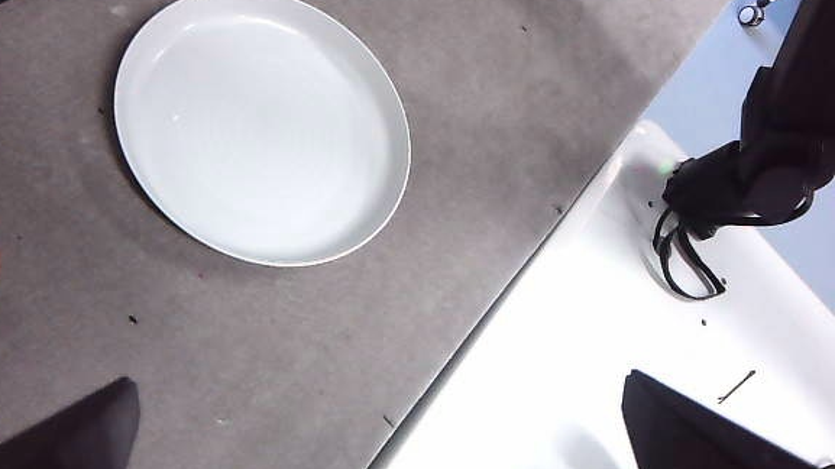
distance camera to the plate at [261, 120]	420 millimeters
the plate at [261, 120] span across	188 millimeters
